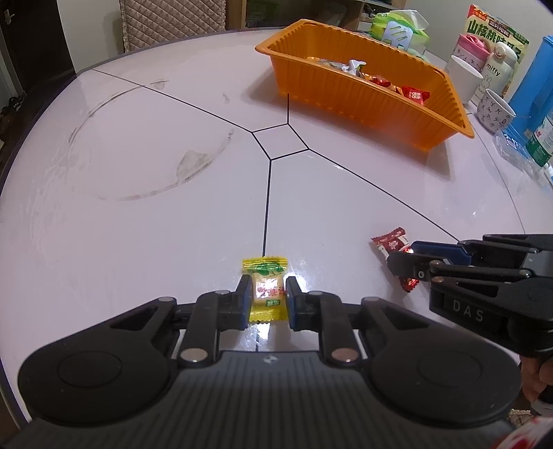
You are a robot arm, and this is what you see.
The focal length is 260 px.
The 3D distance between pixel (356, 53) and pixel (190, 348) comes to 47.4 centimeters.
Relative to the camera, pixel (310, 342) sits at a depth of 16.7 centimeters.
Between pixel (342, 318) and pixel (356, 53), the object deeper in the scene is pixel (356, 53).
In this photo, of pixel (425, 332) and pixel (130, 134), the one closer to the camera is pixel (425, 332).
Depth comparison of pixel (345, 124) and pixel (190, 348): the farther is pixel (345, 124).
